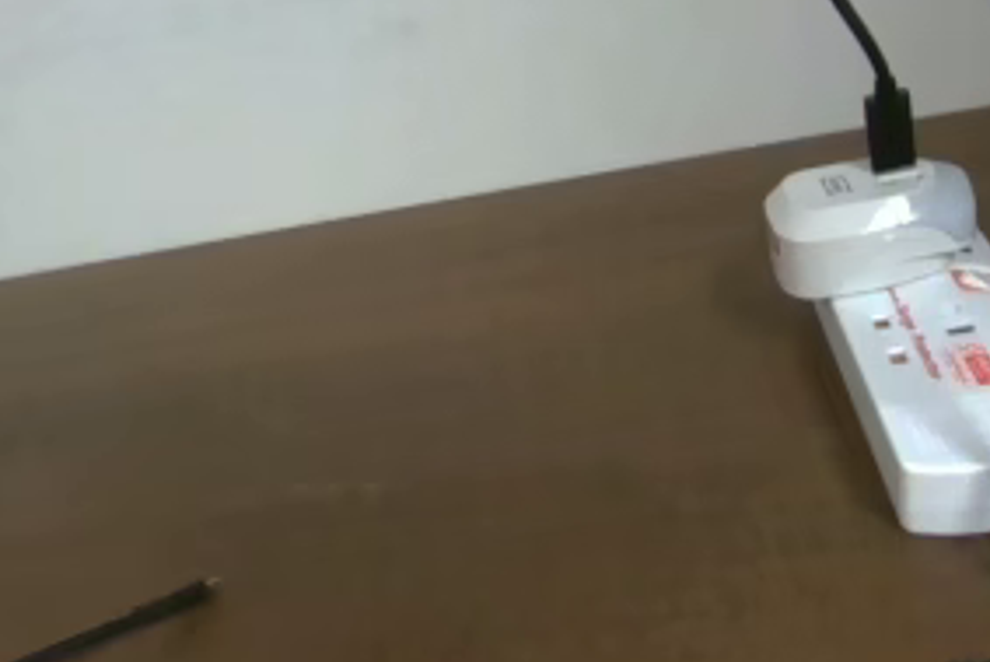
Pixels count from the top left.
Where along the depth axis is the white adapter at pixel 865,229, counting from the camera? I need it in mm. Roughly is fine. The depth is 394 mm.
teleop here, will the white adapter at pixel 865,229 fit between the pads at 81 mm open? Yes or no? yes
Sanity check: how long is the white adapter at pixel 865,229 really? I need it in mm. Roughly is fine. It comes to about 71 mm.
